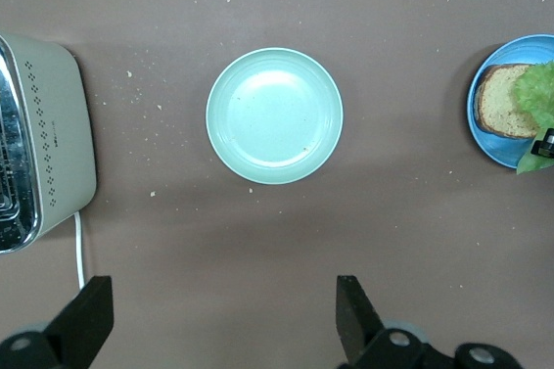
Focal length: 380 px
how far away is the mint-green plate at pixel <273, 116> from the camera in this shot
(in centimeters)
I'd estimate 56.7 cm.

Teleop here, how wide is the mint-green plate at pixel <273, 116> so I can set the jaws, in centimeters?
It's about 19.9 cm across.

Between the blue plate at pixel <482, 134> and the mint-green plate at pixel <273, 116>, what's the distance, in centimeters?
Roughly 31.5 cm in a straight line.

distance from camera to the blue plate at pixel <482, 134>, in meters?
Somewhere near 0.567 m.

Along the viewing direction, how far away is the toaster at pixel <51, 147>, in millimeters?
The depth is 436 mm.

